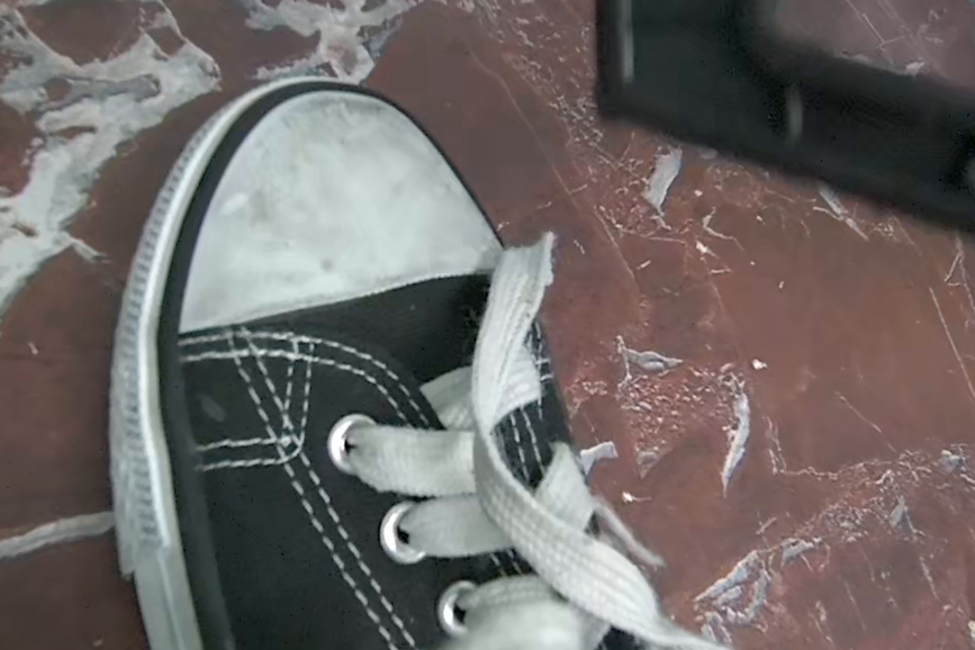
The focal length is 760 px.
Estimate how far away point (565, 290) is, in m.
0.218
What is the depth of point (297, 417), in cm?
13.1
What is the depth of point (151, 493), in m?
0.127
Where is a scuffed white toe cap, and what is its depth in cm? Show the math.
Location: (340, 216)
Edges: (299, 95), (342, 300)
Apparent span = sqrt((342 - 299)^2 + (300 - 95)^2) = 209 px
Physical span ≈ 4.2 cm
Depth = focal length * physical span / apparent span = 760 * 4.2 / 209 = 15.3 cm
